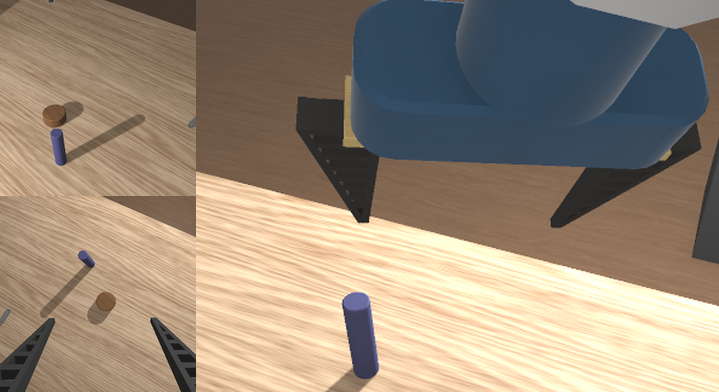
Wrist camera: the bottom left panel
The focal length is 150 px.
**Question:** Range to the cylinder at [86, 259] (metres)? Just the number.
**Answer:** 0.30

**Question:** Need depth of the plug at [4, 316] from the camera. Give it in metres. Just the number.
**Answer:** 0.40

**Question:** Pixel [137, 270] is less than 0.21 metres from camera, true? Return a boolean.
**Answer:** False

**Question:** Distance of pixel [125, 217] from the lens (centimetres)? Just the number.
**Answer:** 37

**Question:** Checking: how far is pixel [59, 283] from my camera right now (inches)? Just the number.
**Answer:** 15

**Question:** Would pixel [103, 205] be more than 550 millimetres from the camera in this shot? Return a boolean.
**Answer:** False

